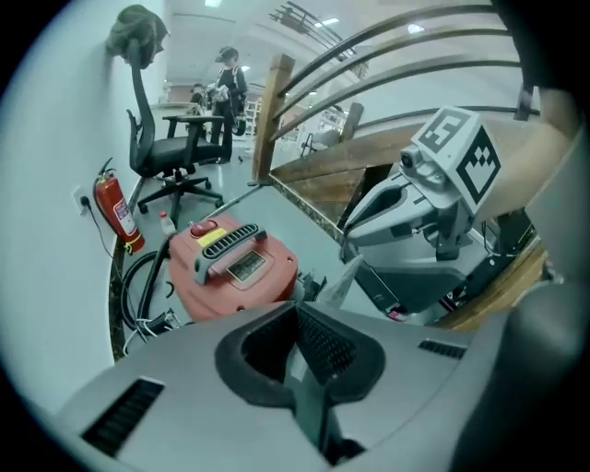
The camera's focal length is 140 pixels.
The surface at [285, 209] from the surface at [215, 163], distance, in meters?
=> I'd say 1.403 meters.
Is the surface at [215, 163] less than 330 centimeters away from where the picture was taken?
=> Yes
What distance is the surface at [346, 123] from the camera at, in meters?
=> It's about 1.747 meters away.
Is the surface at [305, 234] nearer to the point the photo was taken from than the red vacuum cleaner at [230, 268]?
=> No
